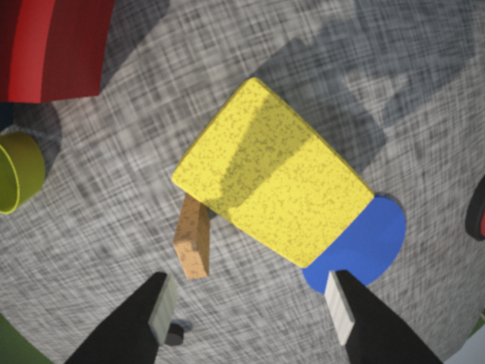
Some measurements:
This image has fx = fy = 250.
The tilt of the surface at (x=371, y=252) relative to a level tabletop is 0 deg.
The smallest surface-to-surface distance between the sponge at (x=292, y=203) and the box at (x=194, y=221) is 0.8 cm.
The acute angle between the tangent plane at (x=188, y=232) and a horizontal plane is 90 deg.
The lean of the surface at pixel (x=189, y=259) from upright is 90 deg.
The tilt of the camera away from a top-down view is 22 deg.
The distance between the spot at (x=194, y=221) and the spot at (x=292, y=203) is 4.9 cm.
